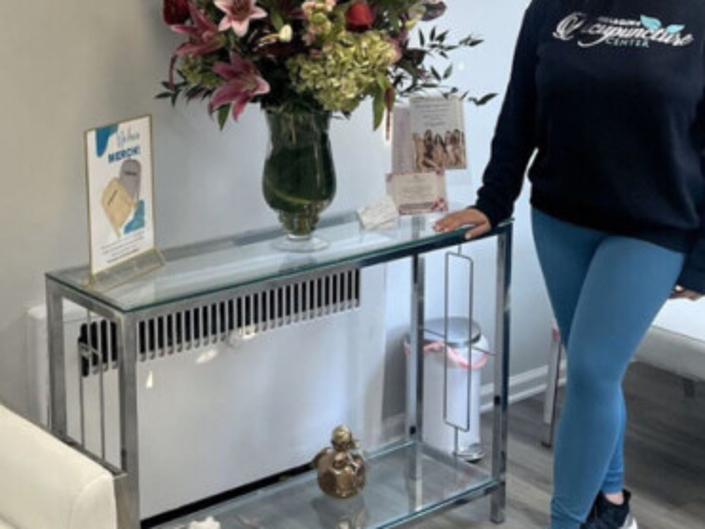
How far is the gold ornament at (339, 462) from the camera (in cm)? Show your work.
Opposite edges: (339, 425), (339, 499)
Physical size ≈ 17.1 cm
Size in pixels = 499 - 425 = 74 px
Focal length ≈ 1300 px
Depth = focal length × physical size / size in pixels = 1300 × 17.1 / 74 = 300.4 cm
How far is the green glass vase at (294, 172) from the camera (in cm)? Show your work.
Opposite edges: (299, 109), (299, 238)
Physical size ≈ 27.4 cm
Size in pixels = 238 - 109 = 129 px
Depth = focal length × physical size / size in pixels = 1300 × 27.4 / 129 = 276.1 cm
